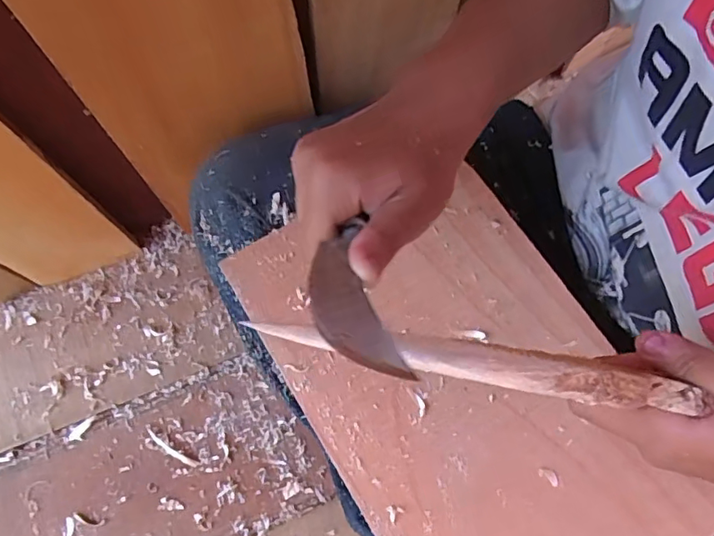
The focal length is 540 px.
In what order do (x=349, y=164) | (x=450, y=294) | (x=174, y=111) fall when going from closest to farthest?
(x=349, y=164) < (x=450, y=294) < (x=174, y=111)

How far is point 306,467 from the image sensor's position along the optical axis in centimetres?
56.3

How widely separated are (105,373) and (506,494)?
442 millimetres

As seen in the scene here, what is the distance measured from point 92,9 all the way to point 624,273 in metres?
0.379

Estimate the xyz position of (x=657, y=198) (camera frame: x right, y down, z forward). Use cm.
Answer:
(18.5, -4.1, 34.3)

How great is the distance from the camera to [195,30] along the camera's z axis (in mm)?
377

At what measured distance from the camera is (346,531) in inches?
21.32

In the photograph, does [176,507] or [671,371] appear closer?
[671,371]

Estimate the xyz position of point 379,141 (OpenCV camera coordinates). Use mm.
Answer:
(11, -60, 267)

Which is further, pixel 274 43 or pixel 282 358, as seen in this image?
pixel 274 43

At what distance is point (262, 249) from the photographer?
0.400 m

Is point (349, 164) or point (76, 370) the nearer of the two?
point (349, 164)

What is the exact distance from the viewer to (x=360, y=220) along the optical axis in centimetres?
26.8

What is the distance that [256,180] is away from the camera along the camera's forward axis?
0.427 metres

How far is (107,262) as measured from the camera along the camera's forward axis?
60.6 centimetres

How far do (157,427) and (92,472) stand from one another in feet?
0.265

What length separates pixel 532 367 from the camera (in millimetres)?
217

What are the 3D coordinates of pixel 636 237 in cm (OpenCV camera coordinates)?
(18.7, -1.9, 37.0)

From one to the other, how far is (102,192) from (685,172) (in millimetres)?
470

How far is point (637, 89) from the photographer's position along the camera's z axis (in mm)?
332

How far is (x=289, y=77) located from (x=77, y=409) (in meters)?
0.411

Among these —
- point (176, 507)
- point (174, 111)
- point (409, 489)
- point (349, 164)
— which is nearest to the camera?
point (349, 164)

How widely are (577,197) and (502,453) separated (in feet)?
0.675
